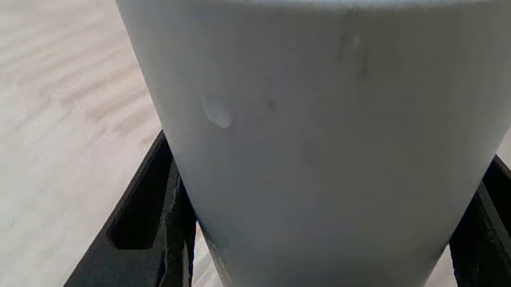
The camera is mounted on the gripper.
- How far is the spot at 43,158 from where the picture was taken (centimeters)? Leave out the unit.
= 23.1
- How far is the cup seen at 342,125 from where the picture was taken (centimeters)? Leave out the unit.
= 5.3
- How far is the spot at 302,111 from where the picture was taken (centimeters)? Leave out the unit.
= 5.2
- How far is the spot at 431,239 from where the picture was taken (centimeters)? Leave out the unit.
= 8.2
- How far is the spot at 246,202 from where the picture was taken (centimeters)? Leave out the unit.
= 7.1
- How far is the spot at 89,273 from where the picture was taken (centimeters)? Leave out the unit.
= 7.6
